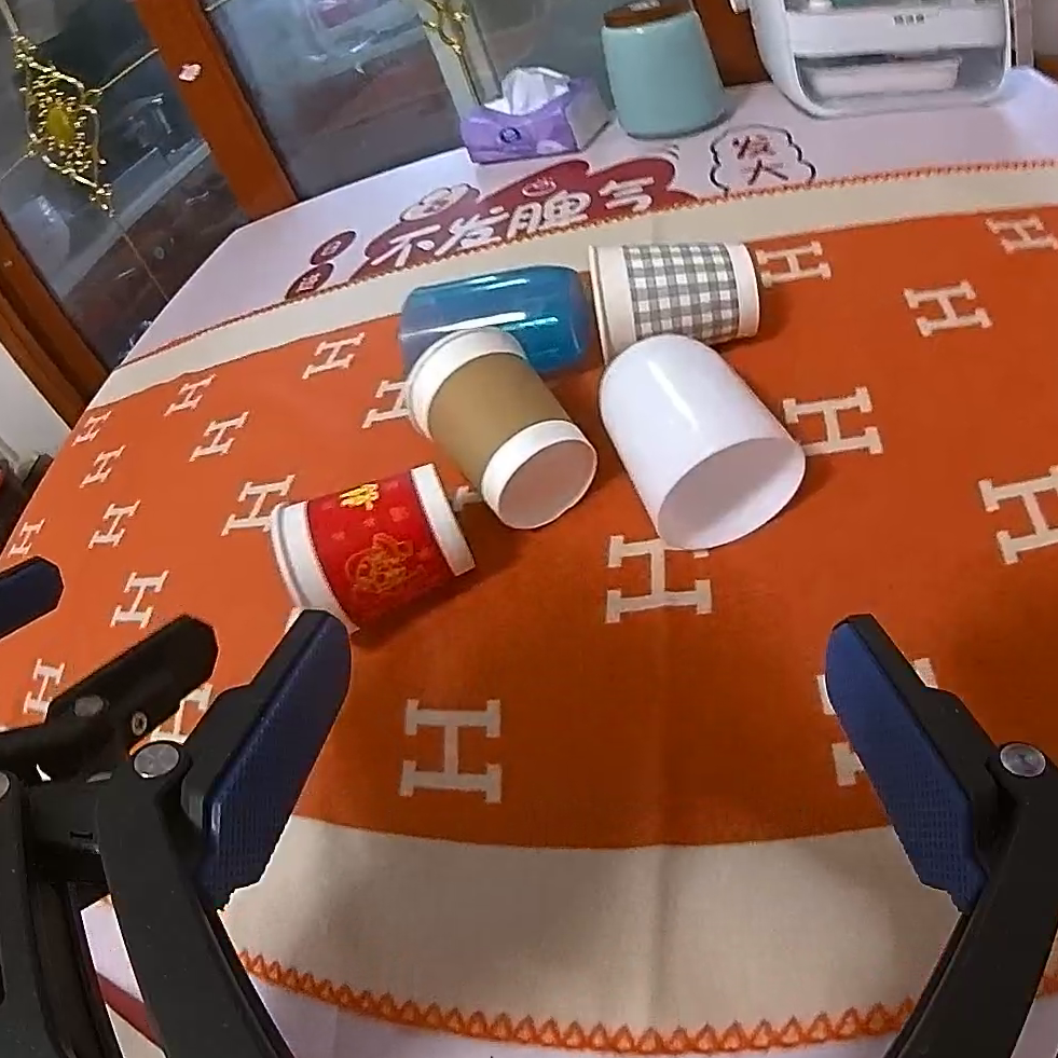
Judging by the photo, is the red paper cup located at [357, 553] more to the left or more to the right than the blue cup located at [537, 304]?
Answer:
left
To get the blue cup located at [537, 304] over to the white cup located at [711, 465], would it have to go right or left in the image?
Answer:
right
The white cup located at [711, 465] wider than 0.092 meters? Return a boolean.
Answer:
false
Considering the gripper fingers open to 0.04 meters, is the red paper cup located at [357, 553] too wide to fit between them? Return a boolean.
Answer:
true
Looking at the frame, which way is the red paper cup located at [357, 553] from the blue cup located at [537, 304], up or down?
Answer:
down
